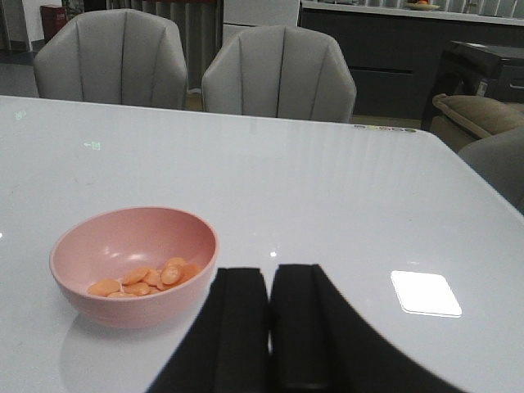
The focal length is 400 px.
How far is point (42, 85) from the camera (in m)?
1.23
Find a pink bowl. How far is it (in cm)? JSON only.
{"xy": [119, 241], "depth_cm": 38.5}
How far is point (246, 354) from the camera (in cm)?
8.3
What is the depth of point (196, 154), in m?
0.68
